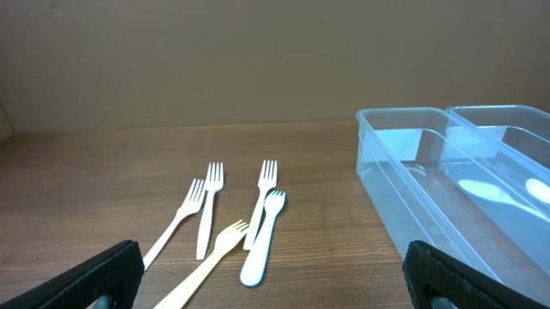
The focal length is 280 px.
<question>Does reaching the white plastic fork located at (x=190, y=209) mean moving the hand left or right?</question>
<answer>left</answer>
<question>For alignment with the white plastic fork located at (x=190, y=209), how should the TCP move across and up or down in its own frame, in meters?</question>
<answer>left: 0.115, then down: 0.158</answer>
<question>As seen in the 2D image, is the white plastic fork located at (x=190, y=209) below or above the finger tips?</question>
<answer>above</answer>
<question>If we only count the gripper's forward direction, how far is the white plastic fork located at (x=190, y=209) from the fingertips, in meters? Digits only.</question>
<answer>0.235</answer>
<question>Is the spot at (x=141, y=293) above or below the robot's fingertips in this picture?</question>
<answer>below</answer>
